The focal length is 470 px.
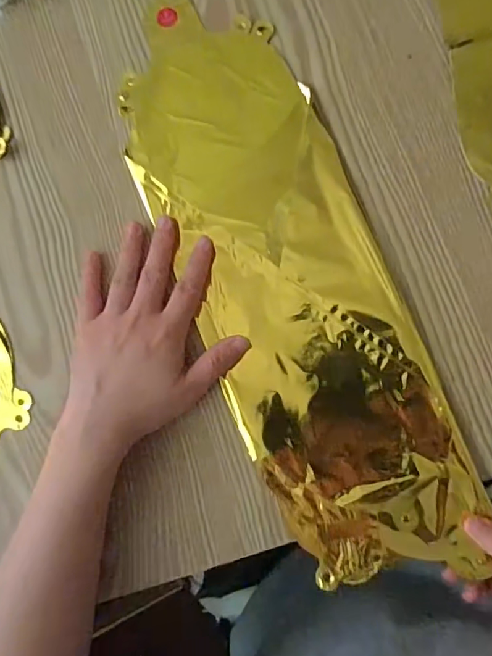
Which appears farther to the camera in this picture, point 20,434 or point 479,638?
point 20,434

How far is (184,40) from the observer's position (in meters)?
0.353

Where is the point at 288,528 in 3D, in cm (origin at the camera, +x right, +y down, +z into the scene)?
(2.9, 13.5, 31.5)

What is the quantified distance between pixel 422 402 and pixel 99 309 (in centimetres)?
22.6

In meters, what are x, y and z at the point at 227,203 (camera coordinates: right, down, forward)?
(-0.013, -0.089, 0.340)

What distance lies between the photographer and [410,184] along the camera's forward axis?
328 mm

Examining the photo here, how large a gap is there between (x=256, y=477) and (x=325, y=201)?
0.197 metres

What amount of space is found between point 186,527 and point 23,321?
187mm

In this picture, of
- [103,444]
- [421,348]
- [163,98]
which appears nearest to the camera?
[103,444]

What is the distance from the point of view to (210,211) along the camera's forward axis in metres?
0.339

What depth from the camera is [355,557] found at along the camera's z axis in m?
0.302

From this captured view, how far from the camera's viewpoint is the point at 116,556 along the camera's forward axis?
12.78 inches

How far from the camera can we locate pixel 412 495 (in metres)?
0.305

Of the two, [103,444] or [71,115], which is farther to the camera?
[71,115]

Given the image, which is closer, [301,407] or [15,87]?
[301,407]

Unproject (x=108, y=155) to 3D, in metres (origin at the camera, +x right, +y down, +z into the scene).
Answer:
(-0.101, -0.127, 0.352)

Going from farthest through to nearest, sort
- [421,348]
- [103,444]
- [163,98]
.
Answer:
1. [163,98]
2. [421,348]
3. [103,444]

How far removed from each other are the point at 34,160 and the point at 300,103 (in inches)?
7.88

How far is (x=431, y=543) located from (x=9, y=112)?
0.428 meters

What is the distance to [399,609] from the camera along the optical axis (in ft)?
1.121

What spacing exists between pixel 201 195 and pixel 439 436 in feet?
0.761

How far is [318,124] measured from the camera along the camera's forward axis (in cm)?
33.5

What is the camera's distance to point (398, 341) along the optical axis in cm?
31.4
